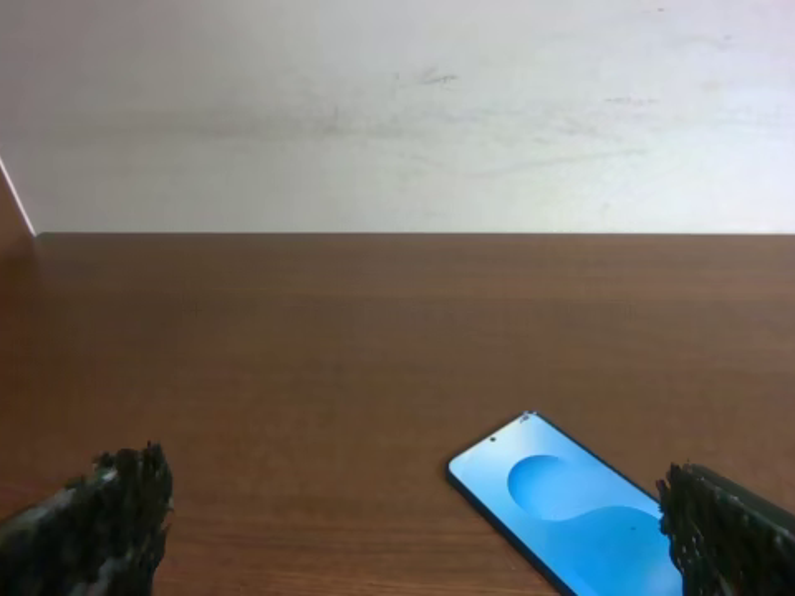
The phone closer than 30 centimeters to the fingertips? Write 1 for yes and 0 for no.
1

